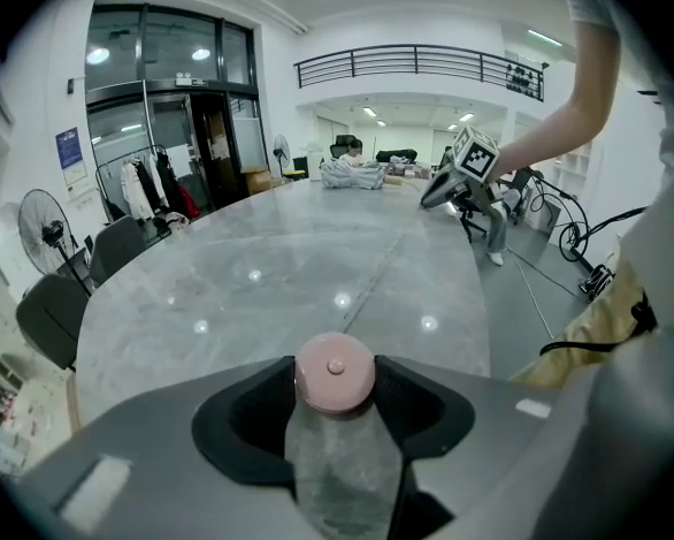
closest to cam between pixel (315, 305) and the small round pink tape measure located at (332, 373)? -> the small round pink tape measure located at (332, 373)
Depth estimate for pixel (198, 200), please. -> 2.503 m
delta depth pixel (238, 326) vs pixel (315, 351)? -> 0.042 m
how far away is pixel (205, 287) from the camera in this shot -> 0.184 m
Checking: how far is pixel (291, 398) from my camera right now? -> 0.081 m
How far off is pixel (421, 263) from whoever took this picture? -> 0.205 m
